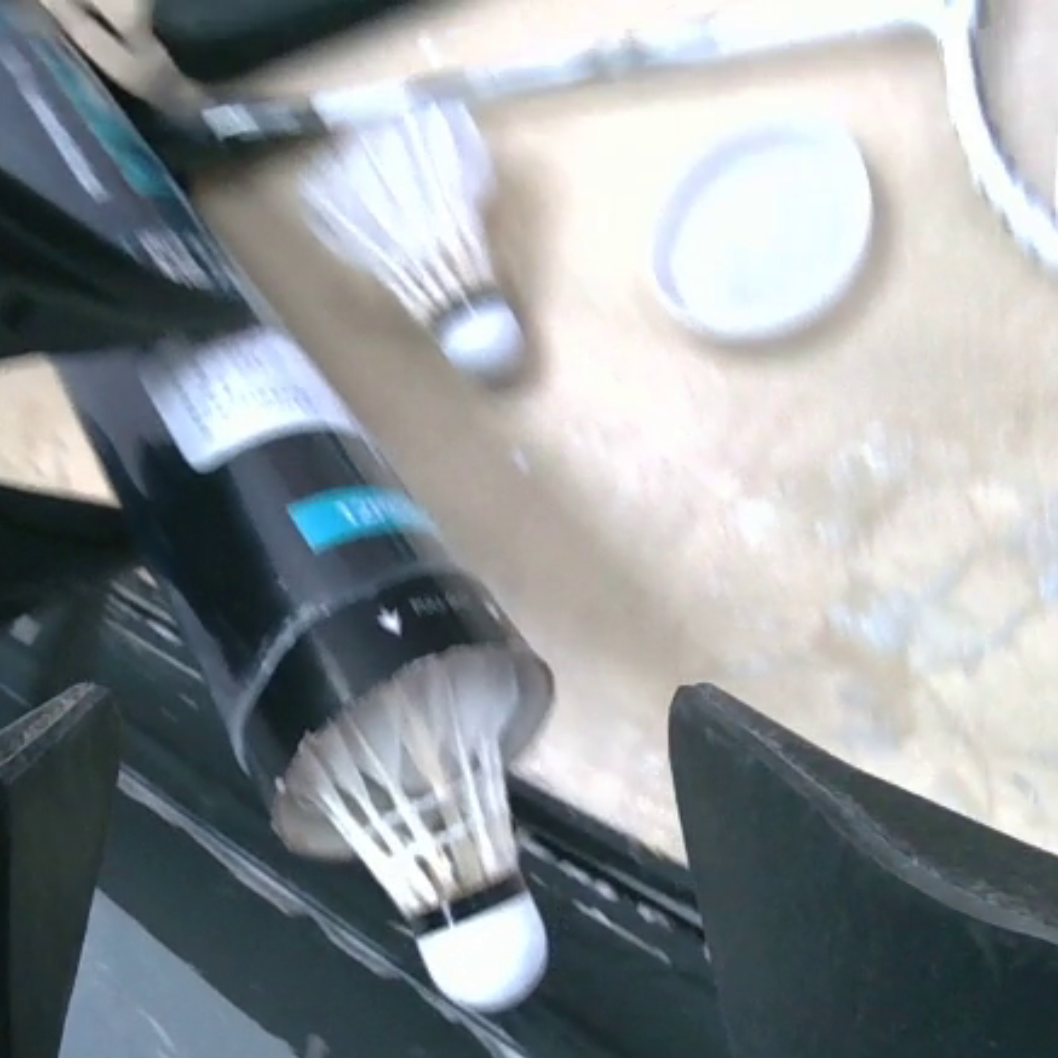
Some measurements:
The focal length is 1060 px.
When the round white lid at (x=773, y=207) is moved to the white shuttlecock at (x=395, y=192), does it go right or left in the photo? Left
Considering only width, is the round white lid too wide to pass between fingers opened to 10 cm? No
